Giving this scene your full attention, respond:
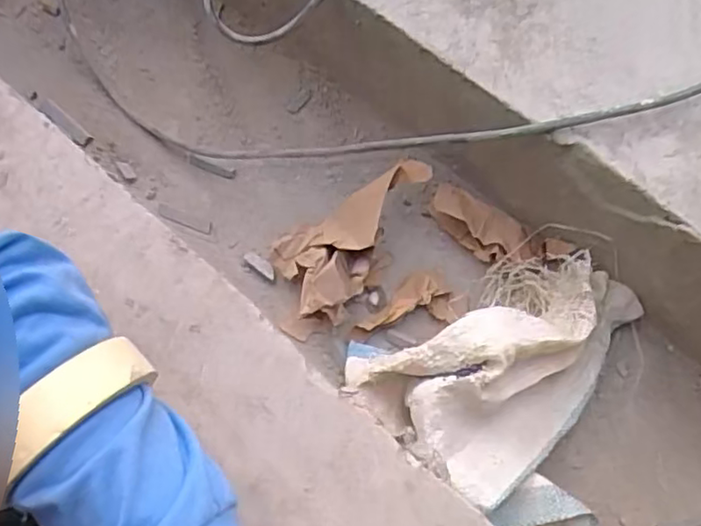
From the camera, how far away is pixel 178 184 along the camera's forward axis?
78.7cm

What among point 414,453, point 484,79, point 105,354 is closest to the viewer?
point 105,354

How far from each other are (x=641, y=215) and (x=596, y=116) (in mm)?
96

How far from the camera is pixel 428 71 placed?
2.093ft

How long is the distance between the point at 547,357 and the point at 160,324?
0.37 meters

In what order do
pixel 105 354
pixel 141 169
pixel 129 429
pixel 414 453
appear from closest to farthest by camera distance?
1. pixel 129 429
2. pixel 105 354
3. pixel 414 453
4. pixel 141 169

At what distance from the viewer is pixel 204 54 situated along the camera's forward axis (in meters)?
0.86

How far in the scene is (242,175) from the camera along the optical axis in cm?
77.2

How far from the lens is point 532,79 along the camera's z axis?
1.935 ft

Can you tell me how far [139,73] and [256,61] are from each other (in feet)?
0.54

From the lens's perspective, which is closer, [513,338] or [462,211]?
[513,338]

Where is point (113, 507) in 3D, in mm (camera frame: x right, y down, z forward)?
(-100, 104, 269)

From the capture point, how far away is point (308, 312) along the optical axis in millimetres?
665

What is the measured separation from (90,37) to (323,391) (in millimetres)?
730

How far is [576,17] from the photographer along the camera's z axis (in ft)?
2.02

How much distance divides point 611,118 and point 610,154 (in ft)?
0.10

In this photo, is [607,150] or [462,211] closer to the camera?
[607,150]

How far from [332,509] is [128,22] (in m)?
0.80

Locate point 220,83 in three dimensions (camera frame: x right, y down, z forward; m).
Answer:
(-0.175, -0.242, 0.858)

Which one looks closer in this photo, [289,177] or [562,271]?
[562,271]

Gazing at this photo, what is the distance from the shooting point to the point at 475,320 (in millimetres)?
552

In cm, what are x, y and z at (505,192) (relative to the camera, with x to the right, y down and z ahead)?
(17.9, -8.1, 72.3)

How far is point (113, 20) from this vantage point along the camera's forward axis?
944 mm
